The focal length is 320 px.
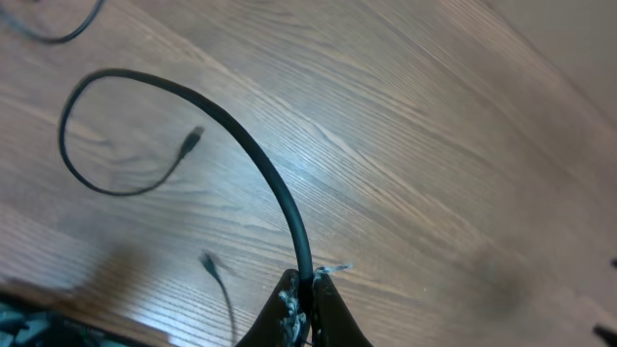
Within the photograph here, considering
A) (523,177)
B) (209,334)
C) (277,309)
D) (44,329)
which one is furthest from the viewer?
(523,177)

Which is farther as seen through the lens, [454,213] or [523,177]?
[523,177]

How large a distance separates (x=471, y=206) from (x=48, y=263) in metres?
0.631

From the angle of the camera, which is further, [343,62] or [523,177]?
[523,177]

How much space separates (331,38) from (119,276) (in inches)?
17.32

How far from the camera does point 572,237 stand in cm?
64.7

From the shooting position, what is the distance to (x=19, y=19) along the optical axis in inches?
14.26

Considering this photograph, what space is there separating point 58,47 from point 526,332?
885 millimetres

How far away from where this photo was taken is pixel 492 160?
58.1 centimetres

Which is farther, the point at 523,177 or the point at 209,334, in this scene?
the point at 523,177

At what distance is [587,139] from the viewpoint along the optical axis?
2.180 feet

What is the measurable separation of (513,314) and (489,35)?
20.80 inches

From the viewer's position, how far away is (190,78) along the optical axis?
41.9 centimetres

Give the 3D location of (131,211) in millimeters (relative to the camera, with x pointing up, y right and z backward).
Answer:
(-47, -222, -396)

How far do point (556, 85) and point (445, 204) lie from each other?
0.365 meters

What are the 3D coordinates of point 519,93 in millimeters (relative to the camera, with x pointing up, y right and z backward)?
(155, 407, -604)

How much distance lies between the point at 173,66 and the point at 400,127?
350mm

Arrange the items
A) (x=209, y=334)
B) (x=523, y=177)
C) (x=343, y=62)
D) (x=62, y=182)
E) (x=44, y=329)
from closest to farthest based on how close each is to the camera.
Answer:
1. (x=44, y=329)
2. (x=62, y=182)
3. (x=209, y=334)
4. (x=343, y=62)
5. (x=523, y=177)

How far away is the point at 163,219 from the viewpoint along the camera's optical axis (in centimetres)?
40.7

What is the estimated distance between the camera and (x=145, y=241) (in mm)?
400

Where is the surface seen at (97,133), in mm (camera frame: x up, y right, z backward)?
(49, -257, -385)

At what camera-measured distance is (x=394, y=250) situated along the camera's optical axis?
51.3 cm

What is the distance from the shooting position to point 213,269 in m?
0.426
